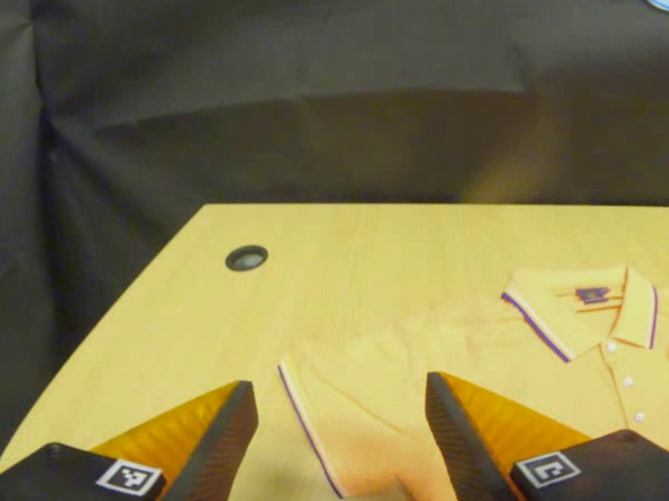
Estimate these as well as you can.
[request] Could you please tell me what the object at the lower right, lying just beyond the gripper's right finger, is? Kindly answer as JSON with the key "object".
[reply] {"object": "polo shirt"}
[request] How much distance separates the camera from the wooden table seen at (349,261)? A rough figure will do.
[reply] About 429 mm.
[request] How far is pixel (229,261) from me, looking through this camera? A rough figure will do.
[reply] About 446 mm.
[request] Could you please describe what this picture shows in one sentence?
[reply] A two-fingered gripper with orange and black fingers is held over a light wooden table where a yellowish-orange polo shirt is laid out, with a dark sheet hanging behind it.
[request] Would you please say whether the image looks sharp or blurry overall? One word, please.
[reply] Blurry
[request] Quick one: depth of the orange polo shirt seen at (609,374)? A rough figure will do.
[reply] About 242 mm.
